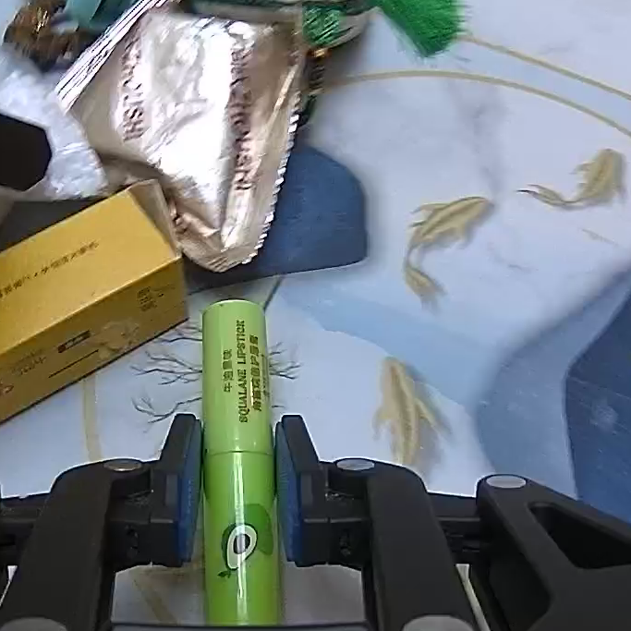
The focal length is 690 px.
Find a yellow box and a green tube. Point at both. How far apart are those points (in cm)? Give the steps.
Yellow box: at (60, 303), depth ≈ 17.2 cm
Green tube: at (240, 537), depth ≈ 12.3 cm
Difference across the image ≈ 6.1 cm
Depth difference = 17.2 − 12.3 = 4.9 cm
Total distance = √(difference across the image² + depth difference²) = √(6.1² + 4.9²) = 7.8 cm
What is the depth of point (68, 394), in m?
0.191
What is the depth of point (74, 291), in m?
0.173
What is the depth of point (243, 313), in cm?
15.5
